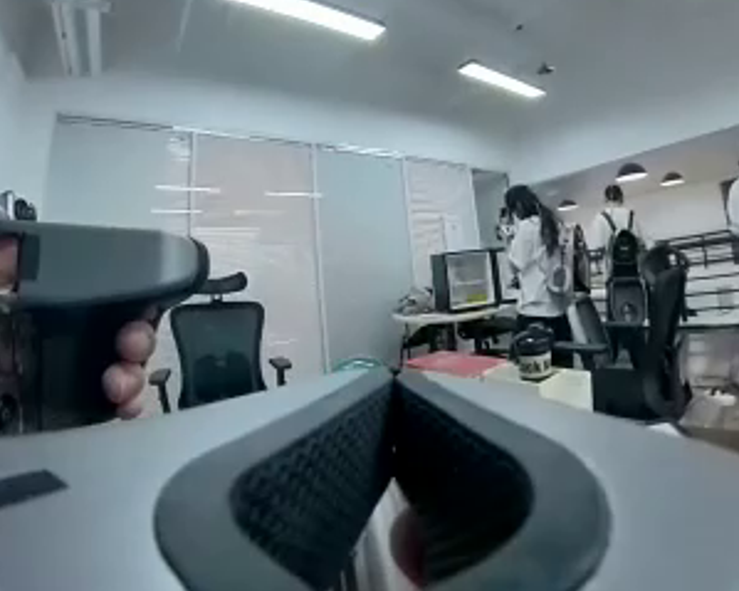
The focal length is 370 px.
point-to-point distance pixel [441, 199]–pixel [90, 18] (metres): 3.74
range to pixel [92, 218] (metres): 2.41
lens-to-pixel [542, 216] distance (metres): 2.07
